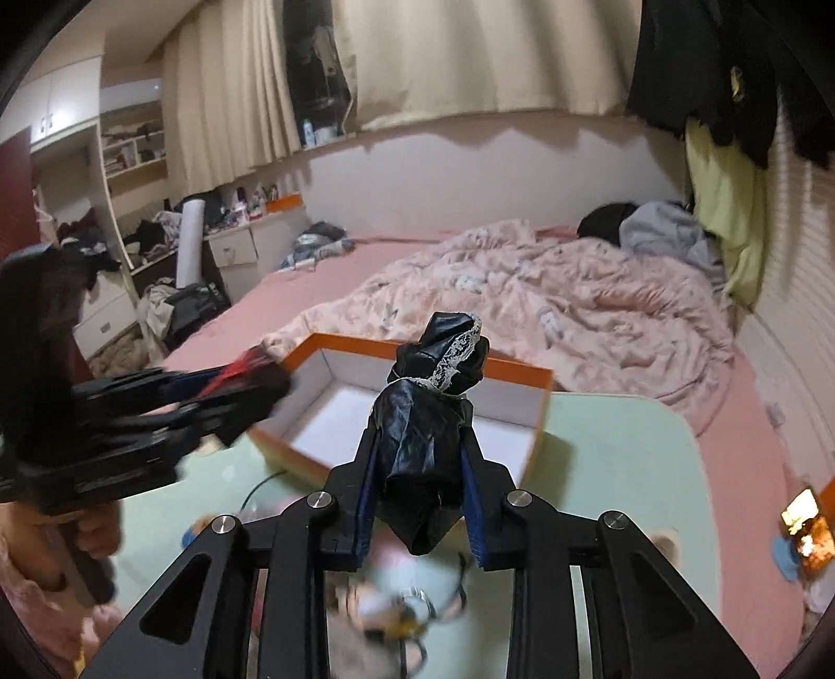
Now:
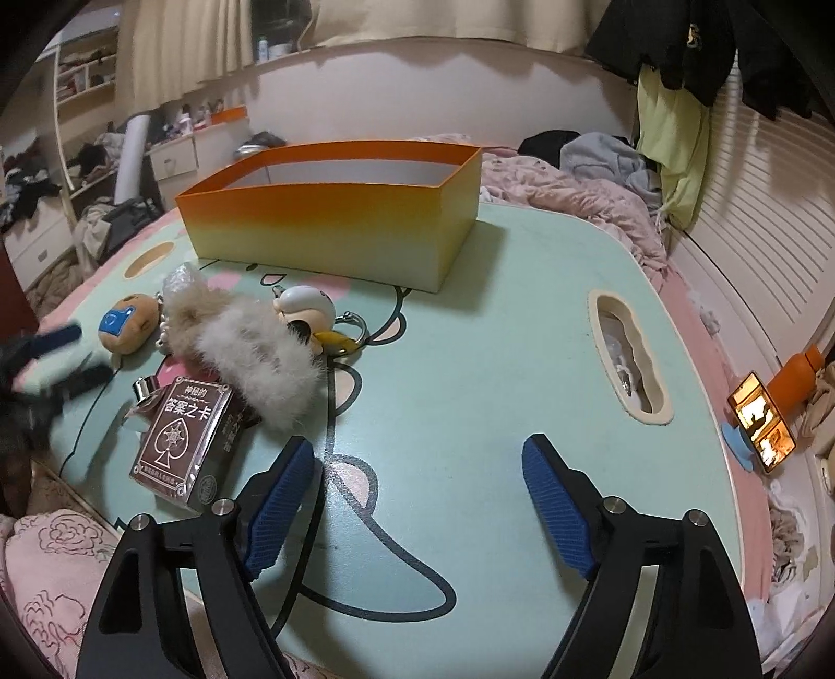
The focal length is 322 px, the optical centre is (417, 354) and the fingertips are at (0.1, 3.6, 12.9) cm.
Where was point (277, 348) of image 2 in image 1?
[361, 655]
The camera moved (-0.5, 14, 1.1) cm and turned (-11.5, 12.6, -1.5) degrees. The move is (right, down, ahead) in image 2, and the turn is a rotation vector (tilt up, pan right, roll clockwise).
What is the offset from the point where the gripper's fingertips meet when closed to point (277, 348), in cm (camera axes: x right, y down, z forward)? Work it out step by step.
Same point in image 1: (361, 655)
Lens distortion: too large to triangulate
Estimated depth ≈ 12.2 cm
Right of the camera ≈ -5.7 cm
Down from the camera ≈ -0.2 cm
From the fingertips = (right, down, depth) − fingertips = (-5.7, -0.2, 12.2) − (0.1, 3.6, 12.9) = (-5.8, -3.8, -0.7) cm
Is that point where the fingertips would close? no
